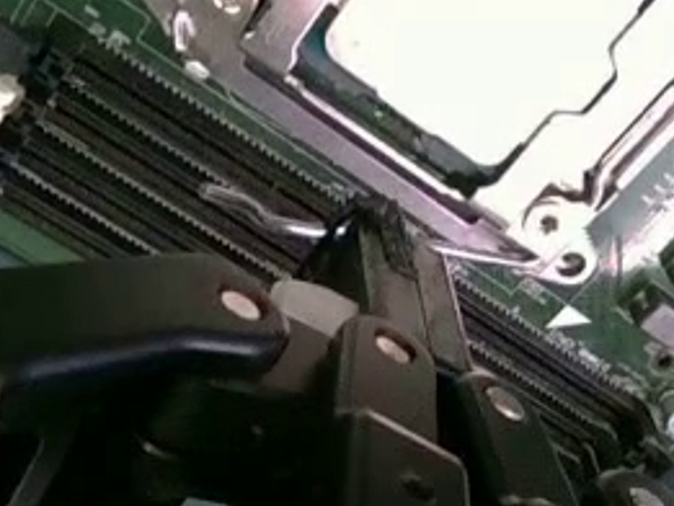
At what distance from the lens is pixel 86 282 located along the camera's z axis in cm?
10.6

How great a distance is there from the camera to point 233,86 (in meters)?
0.182

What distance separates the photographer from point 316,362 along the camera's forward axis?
0.120 meters

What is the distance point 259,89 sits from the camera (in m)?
0.182

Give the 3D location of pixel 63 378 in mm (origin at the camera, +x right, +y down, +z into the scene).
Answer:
(-25, 12, 93)

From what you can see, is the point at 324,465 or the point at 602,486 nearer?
the point at 324,465

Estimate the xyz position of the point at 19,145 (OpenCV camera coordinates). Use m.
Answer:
(-0.056, -0.019, 0.180)

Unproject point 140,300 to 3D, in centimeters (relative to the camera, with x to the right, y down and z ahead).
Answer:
(-2.1, 0.5, 10.7)

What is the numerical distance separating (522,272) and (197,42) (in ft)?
0.250

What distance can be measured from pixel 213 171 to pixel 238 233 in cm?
1.3

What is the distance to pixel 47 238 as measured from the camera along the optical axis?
19.6 cm

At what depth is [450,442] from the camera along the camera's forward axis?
119 mm

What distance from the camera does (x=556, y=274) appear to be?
20.1cm

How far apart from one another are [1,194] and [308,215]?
2.25 inches

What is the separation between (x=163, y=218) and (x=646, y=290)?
96mm

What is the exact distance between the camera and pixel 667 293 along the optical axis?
0.667ft

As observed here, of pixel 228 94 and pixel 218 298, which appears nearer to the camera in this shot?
pixel 218 298

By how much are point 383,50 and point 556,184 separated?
0.136ft

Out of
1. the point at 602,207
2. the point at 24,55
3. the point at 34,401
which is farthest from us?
the point at 602,207

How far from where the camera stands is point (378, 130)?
0.607ft

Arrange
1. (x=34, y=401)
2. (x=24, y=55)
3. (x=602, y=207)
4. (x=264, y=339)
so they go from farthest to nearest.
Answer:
1. (x=602, y=207)
2. (x=24, y=55)
3. (x=264, y=339)
4. (x=34, y=401)
